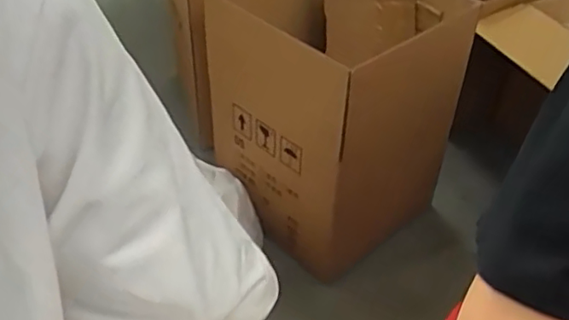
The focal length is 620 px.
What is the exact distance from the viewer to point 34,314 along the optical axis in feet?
0.853

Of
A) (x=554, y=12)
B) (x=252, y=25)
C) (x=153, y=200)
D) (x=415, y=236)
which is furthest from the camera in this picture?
(x=554, y=12)

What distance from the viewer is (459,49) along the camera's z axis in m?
1.214

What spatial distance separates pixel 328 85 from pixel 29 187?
2.614ft

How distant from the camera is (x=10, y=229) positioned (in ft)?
0.773

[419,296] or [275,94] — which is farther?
[419,296]

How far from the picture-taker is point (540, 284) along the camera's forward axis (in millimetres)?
284

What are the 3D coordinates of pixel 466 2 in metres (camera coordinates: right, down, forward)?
(0.338, -0.292, 1.129)

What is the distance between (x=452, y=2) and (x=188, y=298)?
3.311ft

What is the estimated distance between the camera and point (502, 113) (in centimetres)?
138.6

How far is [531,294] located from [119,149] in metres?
0.200

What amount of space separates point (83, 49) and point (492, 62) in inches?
48.85

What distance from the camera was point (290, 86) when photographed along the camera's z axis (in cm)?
108.0

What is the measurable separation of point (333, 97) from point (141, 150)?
2.512 ft

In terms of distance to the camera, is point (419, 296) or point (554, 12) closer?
point (419, 296)

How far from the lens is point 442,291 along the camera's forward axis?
49.17 inches

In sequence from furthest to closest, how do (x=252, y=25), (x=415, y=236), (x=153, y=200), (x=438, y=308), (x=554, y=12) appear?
(x=554, y=12), (x=415, y=236), (x=438, y=308), (x=252, y=25), (x=153, y=200)

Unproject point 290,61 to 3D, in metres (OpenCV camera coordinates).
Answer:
(0.011, -0.166, 1.044)

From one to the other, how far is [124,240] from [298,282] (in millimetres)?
1100

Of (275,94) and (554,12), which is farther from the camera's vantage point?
(554,12)

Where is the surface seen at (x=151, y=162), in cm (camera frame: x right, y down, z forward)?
(-5.5, 0.1, 26.1)

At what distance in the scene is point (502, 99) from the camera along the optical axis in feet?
4.495

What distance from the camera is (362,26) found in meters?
1.300
